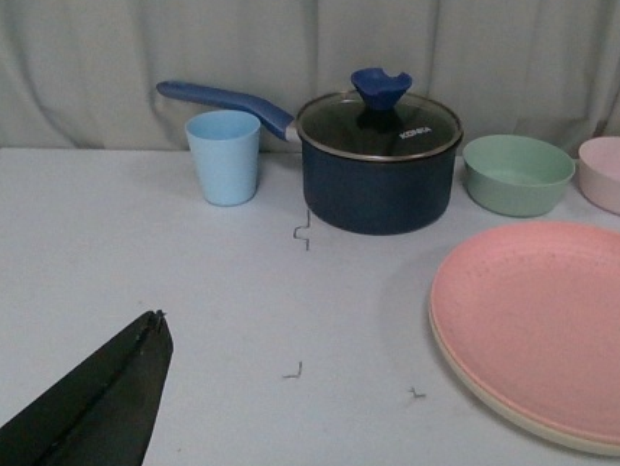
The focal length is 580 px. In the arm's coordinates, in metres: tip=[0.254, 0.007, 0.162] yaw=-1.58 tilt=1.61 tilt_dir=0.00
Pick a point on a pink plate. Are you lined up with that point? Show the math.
Pink plate: at (586, 316)
Where the gripper would land, going straight down: below the picture
Gap right in the picture: about 0.199 m
Gap up in the picture: about 0.288 m
Picture right, in the arm's axes = (cos(yaw), sin(yaw)) = (cos(-1.58), sin(-1.58)) = (-0.009, -1.000)
Picture up, in the arm's axes = (-sin(yaw), cos(yaw)) = (1.000, -0.009)
Move = gap right * picture right + gap up * picture up = 0.199 * (-0.009, -1.000) + 0.288 * (1.000, -0.009) = (0.286, -0.202) m
Target = tip + move = (0.254, 0.007) + (0.286, -0.202) = (0.540, -0.195) m
Length of the move = sqrt(0.286^2 + (-0.202)^2) = 0.350 m
Lined up (within 0.02 m)? 0.350 >= 0.02, so no
